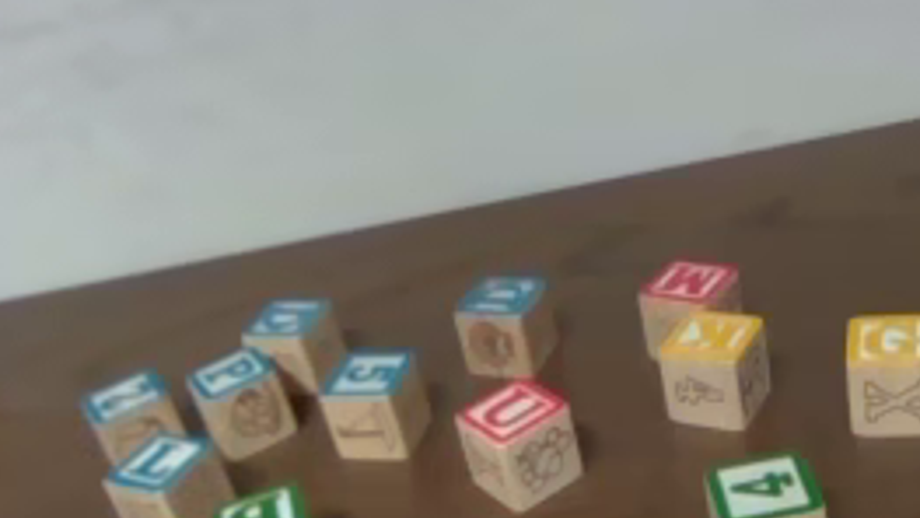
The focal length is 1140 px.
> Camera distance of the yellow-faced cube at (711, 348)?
16 inches
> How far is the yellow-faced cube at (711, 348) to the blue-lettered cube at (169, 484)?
8 inches
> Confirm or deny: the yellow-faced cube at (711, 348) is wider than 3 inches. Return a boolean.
false
